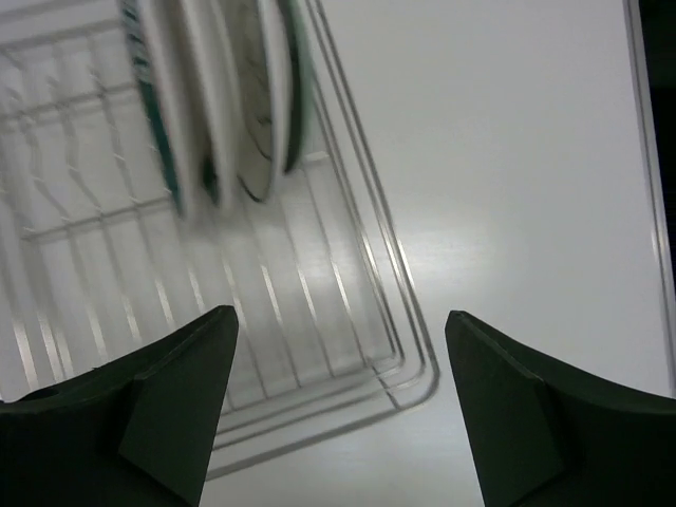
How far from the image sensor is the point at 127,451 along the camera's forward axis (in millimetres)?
75

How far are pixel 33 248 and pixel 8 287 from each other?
0.039 metres

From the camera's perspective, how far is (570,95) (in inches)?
16.24

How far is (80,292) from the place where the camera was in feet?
1.198

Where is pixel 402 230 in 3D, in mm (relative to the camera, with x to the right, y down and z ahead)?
(54, -26, 391)

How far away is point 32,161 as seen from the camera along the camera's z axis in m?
0.368

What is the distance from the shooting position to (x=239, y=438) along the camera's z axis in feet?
1.209

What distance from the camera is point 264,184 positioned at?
1.250 ft

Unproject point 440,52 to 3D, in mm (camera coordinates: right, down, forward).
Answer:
(94, -202, 404)

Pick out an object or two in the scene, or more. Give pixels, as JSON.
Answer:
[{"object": "wires", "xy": [306, 293]}, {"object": "plates", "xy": [211, 106]}]

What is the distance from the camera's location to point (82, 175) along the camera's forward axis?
1.215 ft

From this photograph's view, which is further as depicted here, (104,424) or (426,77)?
(426,77)

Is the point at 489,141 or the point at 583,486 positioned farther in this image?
the point at 489,141

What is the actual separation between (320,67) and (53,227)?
0.932ft

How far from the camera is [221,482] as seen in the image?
1.199 feet

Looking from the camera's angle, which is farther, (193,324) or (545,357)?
(193,324)

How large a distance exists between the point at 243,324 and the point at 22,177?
0.236 meters

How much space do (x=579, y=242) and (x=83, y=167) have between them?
47.1cm
